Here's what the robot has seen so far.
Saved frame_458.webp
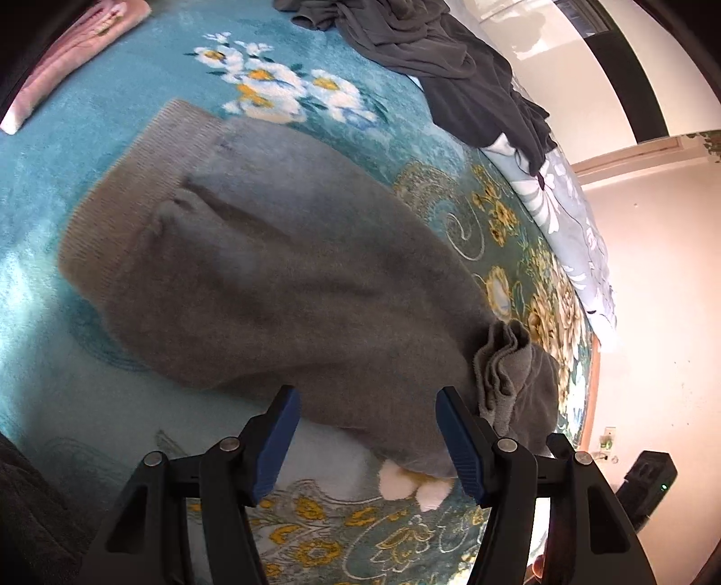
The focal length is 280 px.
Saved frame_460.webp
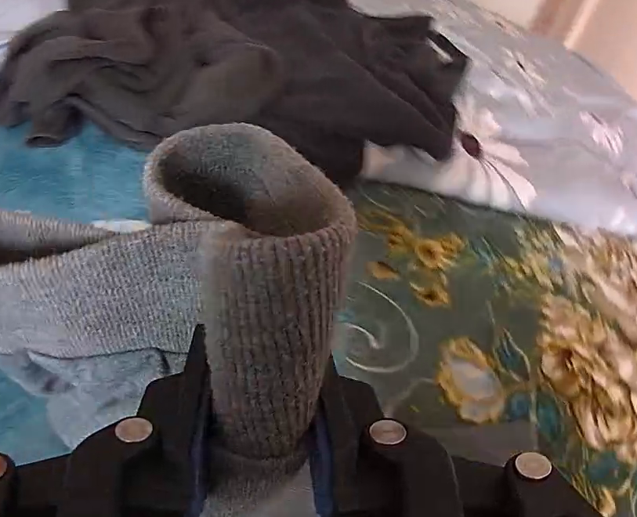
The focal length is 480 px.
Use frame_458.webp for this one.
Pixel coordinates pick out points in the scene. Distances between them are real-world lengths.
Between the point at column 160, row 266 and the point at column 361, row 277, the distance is 5in.
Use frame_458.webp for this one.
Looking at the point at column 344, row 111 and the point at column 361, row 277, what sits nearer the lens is the point at column 361, row 277.
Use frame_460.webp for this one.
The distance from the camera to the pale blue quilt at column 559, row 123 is 26in.
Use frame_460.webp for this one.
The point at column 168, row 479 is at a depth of 3in.
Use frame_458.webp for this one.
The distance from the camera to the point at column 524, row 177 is 16in.
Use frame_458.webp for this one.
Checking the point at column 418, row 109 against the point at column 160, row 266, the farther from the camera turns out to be the point at column 418, row 109.
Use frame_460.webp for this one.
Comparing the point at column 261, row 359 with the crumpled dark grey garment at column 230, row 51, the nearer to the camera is the point at column 261, row 359.
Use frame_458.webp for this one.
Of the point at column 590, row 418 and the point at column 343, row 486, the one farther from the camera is the point at column 590, row 418.
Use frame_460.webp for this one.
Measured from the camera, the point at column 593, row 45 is 104in away.
